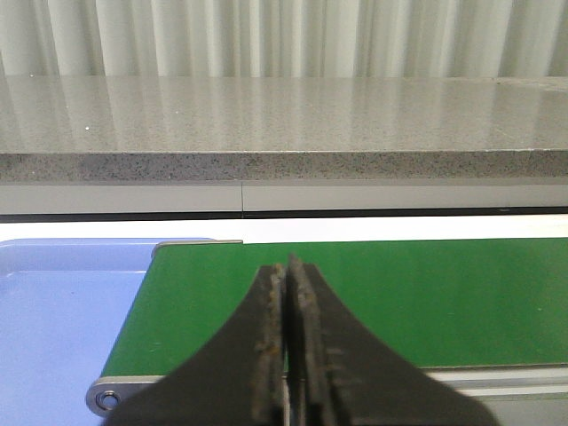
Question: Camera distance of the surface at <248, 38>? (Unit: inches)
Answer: That's 41.3 in.

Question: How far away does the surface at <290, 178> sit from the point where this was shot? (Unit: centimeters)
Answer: Roughly 56.5 cm from the viewpoint.

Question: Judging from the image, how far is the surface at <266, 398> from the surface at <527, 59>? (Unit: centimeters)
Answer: That's roughly 119.5 cm.

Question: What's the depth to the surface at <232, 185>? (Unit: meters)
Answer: Roughly 0.567 m from the viewpoint.

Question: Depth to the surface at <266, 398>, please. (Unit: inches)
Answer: About 2.4 in from the camera.

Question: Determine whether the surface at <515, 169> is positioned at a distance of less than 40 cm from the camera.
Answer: No.

